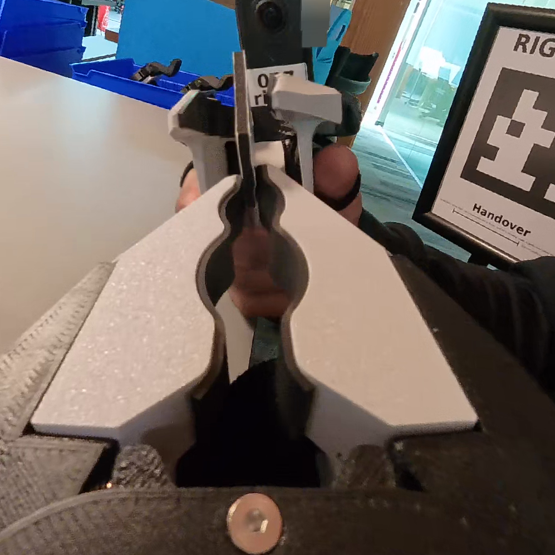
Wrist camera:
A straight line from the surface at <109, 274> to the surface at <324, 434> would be 5.1 centimetres long.
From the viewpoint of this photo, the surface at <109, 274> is 9.0 centimetres away.
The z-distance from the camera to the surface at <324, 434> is 7.5 centimetres.
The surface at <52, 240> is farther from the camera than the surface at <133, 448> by 20.7 centimetres.
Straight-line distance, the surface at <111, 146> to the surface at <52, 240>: 19.1 centimetres.
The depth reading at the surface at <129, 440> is 6.6 centimetres.
